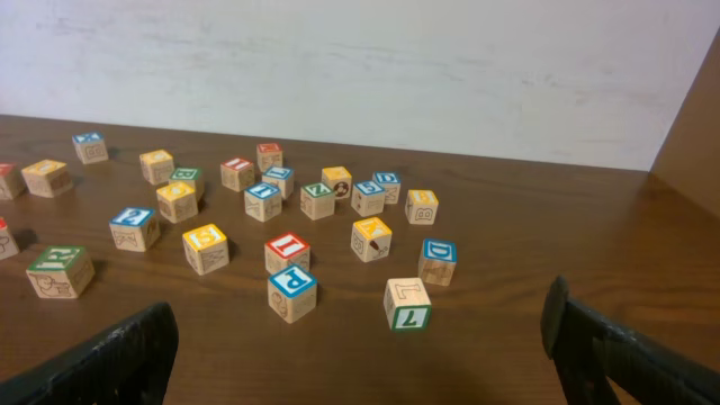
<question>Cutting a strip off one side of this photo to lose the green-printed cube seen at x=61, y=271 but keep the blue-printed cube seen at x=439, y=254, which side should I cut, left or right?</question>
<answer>Left</answer>
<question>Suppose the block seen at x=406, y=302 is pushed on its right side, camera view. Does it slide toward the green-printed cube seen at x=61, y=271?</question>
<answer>Yes</answer>
